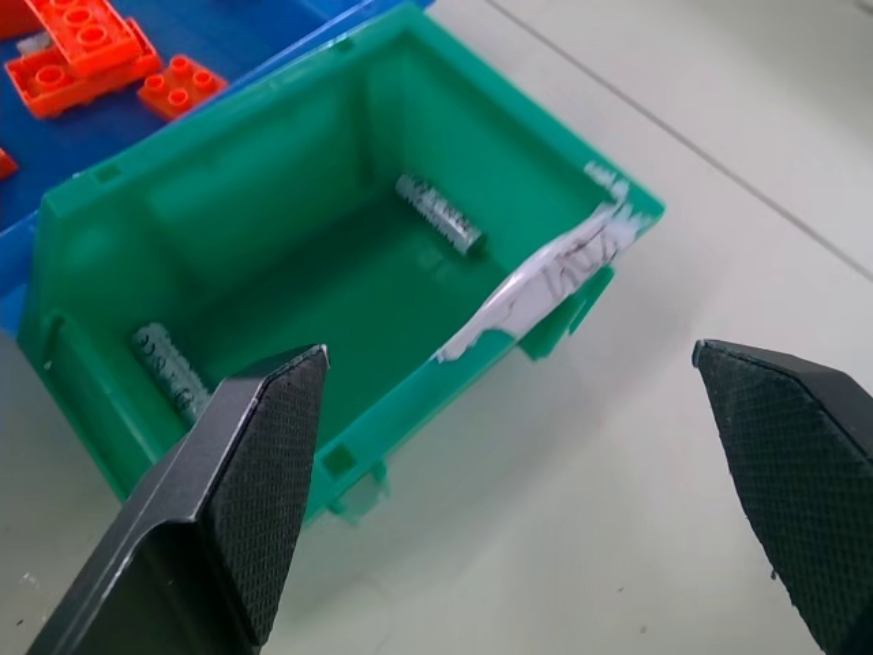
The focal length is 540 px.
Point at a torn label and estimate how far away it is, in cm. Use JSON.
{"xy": [561, 272], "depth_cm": 17.4}
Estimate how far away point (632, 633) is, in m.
0.177
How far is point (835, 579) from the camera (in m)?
0.064
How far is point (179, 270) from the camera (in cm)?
20.3
